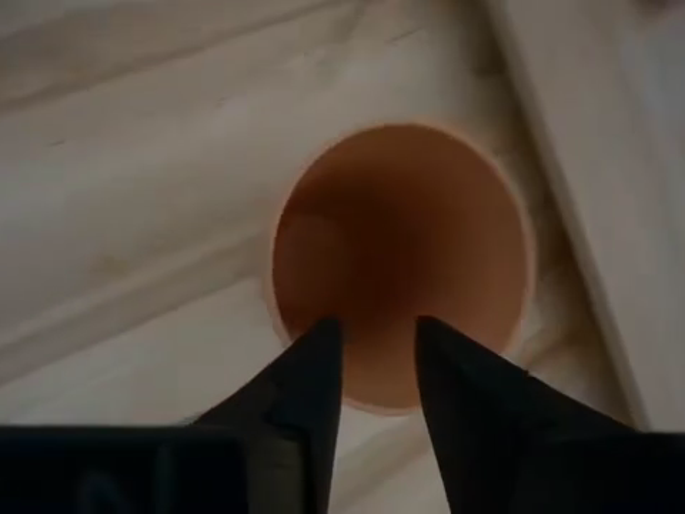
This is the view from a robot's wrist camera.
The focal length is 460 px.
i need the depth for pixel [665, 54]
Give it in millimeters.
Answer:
275 millimeters
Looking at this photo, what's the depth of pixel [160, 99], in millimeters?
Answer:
224 millimeters
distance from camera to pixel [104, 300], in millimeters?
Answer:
217 millimeters
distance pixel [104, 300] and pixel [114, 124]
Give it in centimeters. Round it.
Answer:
8 centimeters
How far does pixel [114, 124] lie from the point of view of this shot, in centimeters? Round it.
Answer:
22 centimeters
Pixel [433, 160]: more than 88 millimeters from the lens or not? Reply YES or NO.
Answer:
YES
